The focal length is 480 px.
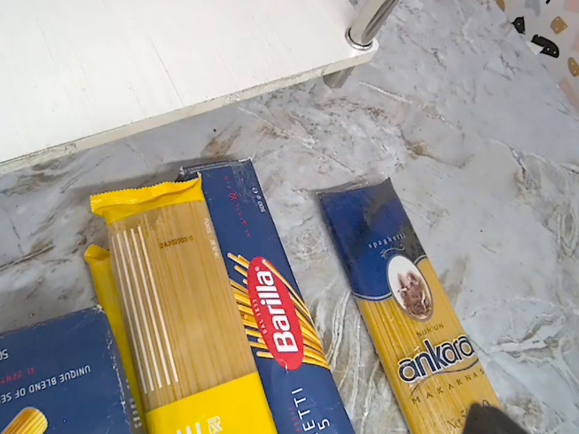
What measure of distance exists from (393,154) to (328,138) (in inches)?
2.94

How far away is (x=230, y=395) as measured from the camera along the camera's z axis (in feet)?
1.10

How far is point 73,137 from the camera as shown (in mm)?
352

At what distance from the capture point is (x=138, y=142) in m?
0.44

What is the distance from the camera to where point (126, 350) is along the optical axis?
13.71 inches

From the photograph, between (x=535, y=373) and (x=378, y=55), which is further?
(x=378, y=55)

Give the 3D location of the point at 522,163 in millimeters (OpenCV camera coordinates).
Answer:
(269, -62, 602)

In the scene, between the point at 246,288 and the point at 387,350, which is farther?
the point at 387,350

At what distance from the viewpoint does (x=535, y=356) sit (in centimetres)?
50.0

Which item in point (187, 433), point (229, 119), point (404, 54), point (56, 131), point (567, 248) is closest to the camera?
point (187, 433)

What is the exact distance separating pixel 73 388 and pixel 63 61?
9.55 inches

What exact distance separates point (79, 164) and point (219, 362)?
0.21 m

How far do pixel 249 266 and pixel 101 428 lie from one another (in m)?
0.15

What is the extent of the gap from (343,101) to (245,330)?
28.9 centimetres

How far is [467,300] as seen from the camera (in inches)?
19.63

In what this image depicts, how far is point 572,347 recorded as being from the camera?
0.52 meters

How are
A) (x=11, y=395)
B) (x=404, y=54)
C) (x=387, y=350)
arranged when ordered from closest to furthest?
(x=11, y=395), (x=387, y=350), (x=404, y=54)

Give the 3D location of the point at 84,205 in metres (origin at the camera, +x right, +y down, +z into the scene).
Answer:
(-0.180, -0.010, 0.402)

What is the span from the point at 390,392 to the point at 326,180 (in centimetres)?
18.8

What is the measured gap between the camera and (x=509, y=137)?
61.3cm

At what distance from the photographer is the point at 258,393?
0.35 meters

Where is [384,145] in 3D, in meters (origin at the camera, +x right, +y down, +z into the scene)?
(0.101, -0.076, 0.542)
